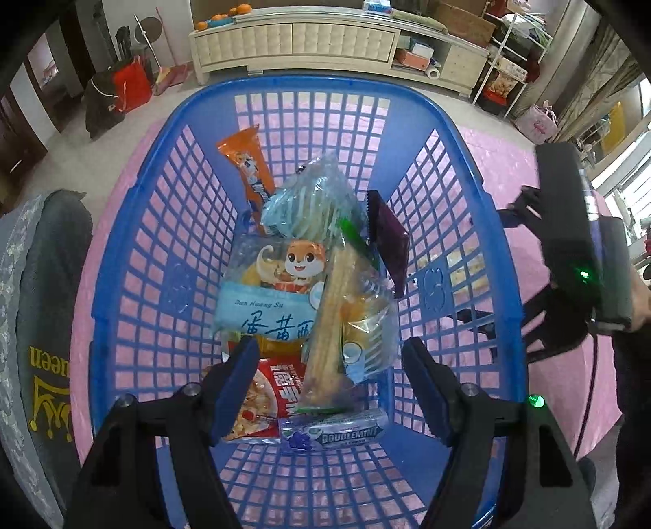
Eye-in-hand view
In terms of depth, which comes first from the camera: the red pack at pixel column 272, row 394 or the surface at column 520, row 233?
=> The red pack at pixel column 272, row 394
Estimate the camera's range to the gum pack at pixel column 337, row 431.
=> 14.8 centimetres
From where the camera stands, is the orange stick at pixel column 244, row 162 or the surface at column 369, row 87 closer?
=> The surface at column 369, row 87
